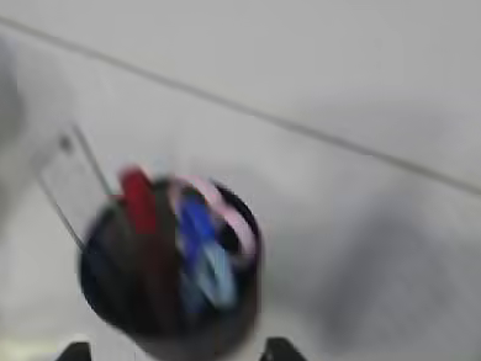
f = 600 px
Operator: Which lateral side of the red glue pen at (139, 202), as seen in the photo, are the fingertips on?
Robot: right
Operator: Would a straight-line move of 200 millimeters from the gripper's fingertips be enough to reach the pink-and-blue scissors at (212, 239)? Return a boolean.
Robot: true
